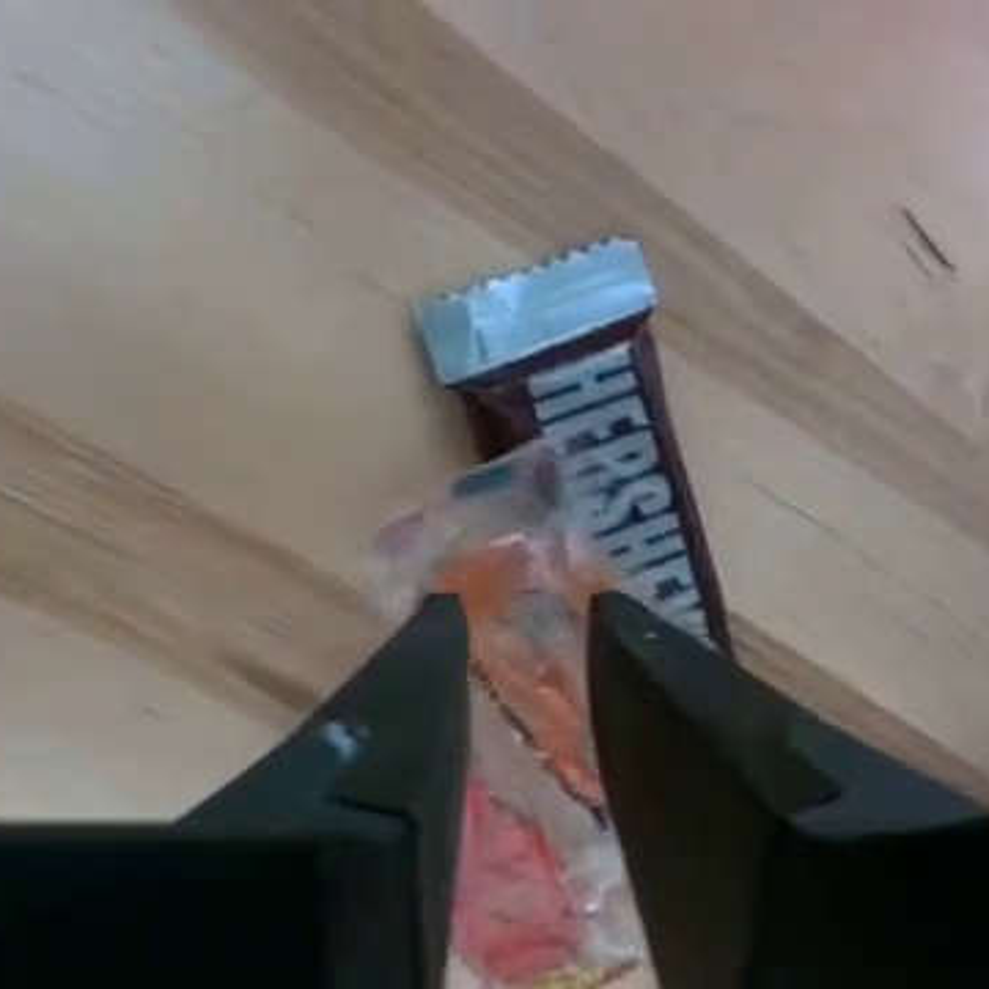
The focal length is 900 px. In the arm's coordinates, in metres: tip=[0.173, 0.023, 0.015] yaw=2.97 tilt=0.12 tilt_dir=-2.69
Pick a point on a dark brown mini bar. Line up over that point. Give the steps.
Dark brown mini bar: pixel (603, 451)
Where the gripper would land: (519, 571)
Gap right in the picture ≈ 0.011 m
Gap up in the picture ≈ 0.017 m
Picture right, in the arm's axes = (cos(yaw), sin(yaw)) = (cos(2.97), sin(2.97)) = (-0.985, 0.171)
Picture up, in the arm's axes = (-sin(yaw), cos(yaw)) = (-0.171, -0.985)
Move = gap right · picture right + gap up · picture up = 0.011 · (-0.985, 0.171) + 0.017 · (-0.171, -0.985) = (-0.014, -0.015) m
New position = tip + move = (0.173, 0.023) + (-0.014, -0.015) = (0.159, 0.008) m
Distance to move = √((-0.014)² + (-0.015)²) = 0.021 m
Lined up before the move (within 0.02 m)? 0.021 ≥ 0.02, so no
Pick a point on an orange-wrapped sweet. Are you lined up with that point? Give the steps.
Orange-wrapped sweet: pixel (517, 798)
Where the gripper would land: (519, 571)
Gap right in the picture ≈ 0.001 m
Gap up in the picture ≈ -0.038 m
Picture right, in the arm's axes = (cos(yaw), sin(yaw)) = (cos(2.97), sin(2.97)) = (-0.985, 0.171)
Picture up, in the arm's axes = (-sin(yaw), cos(yaw)) = (-0.171, -0.985)
Move = gap right · picture right + gap up · picture up = 0.001 · (-0.985, 0.171) + (-0.038) · (-0.171, -0.985) = (0.006, 0.038) m
New position = tip + move = (0.173, 0.023) + (0.006, 0.038) = (0.179, 0.061) m
Distance to move = √(0.006² + 0.038²) = 0.038 m
Lined up (within 0.02 m)? 0.038 ≥ 0.02, so no
